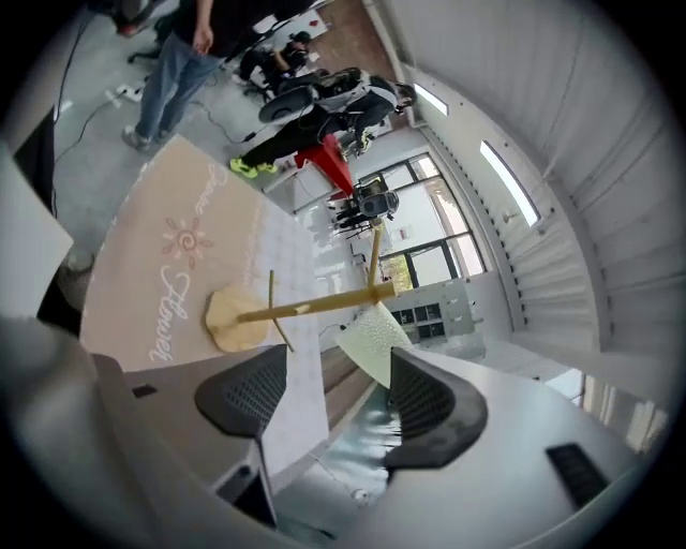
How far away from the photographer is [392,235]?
10.165 feet

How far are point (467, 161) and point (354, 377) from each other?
422.0cm

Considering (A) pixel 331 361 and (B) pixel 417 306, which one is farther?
(B) pixel 417 306

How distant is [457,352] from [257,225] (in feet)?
9.704

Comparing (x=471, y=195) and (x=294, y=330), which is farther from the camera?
(x=471, y=195)

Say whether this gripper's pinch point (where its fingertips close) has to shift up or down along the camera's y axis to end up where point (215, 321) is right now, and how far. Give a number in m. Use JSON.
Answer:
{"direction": "down", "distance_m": 0.047}

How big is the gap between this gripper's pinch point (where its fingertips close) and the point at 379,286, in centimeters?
10.4

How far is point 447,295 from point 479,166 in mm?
2389

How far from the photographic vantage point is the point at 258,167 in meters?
1.386

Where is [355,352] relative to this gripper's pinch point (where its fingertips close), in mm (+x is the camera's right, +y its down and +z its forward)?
(24, 47, 82)

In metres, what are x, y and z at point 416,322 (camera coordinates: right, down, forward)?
(1.237, 0.845, 2.487)

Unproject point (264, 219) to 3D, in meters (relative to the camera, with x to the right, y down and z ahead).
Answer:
(-0.246, -0.165, 0.474)

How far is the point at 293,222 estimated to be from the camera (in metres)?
0.608

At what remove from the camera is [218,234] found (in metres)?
0.327

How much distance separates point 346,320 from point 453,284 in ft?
5.967

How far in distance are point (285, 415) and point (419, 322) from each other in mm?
2596

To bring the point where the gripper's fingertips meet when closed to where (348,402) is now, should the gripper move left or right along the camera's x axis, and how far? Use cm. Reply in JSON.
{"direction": "right", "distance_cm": 8.4}

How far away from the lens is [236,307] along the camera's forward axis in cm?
31.9

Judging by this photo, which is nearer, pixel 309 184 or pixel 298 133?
pixel 298 133

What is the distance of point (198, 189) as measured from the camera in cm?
28.9

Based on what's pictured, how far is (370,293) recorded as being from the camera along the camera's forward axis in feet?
0.630

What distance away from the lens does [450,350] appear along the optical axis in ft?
6.928

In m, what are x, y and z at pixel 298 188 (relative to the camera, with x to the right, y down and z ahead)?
(-0.616, -1.184, 2.120)

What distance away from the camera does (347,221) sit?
289.9 centimetres

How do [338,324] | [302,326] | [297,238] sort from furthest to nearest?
1. [338,324]
2. [297,238]
3. [302,326]

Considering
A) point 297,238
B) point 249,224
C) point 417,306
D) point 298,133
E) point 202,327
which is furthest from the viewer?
point 417,306

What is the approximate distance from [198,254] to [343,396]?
179.4 centimetres
